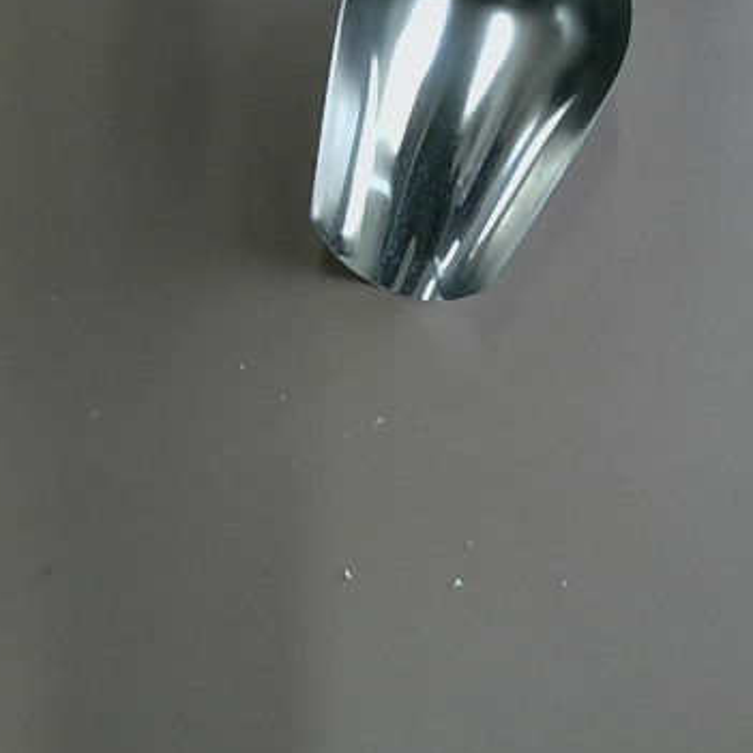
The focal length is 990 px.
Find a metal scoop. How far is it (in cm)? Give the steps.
Pixel: (488, 5)
Opposite edges: (343, 1), (616, 69)
Span in pixels = sqrt((616 - 343)^2 + (69 - 1)^2) = 281 px
Actual span ≈ 9.5 cm
Distance = focal length * actual span / span in pixels = 990 * 9.5 / 281 = 33.5 cm
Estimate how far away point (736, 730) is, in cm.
35.7
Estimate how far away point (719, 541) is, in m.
0.361
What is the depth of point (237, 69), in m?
0.366
